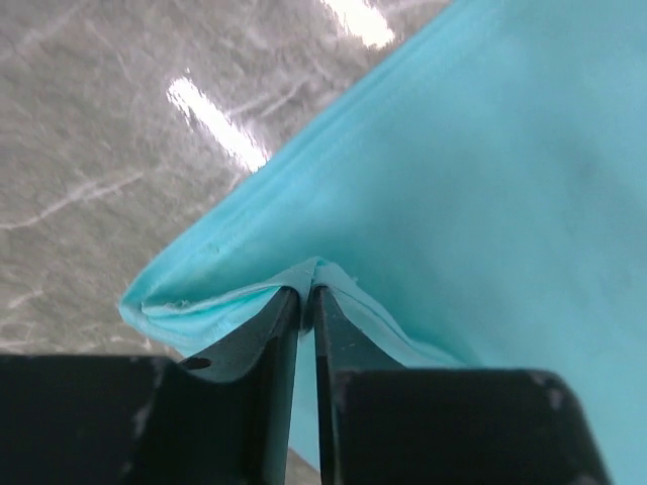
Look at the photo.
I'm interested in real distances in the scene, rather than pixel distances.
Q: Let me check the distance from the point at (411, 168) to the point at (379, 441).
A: About 0.160 meters, straight-line.
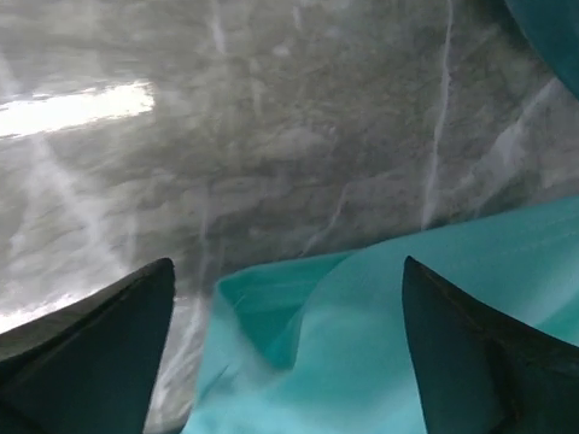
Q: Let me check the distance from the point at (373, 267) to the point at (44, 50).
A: About 0.125 meters, straight-line.
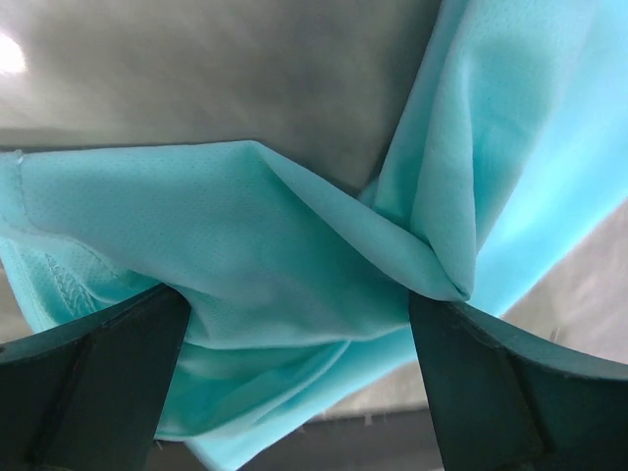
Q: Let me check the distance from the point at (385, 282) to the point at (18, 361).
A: About 0.119 meters, straight-line.
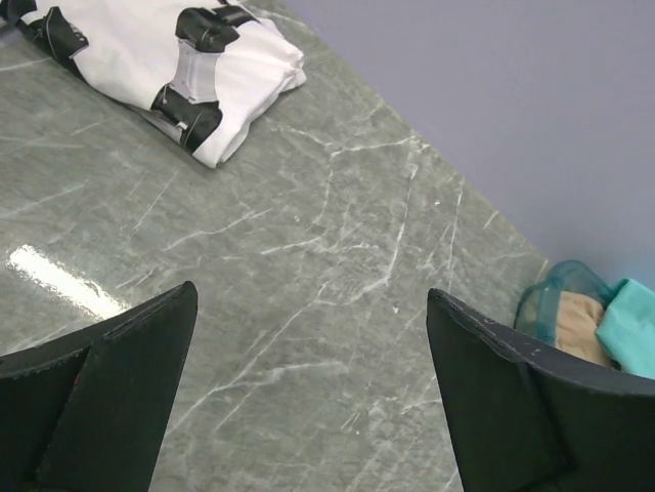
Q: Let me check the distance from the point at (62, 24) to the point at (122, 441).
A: About 0.421 meters, straight-line.
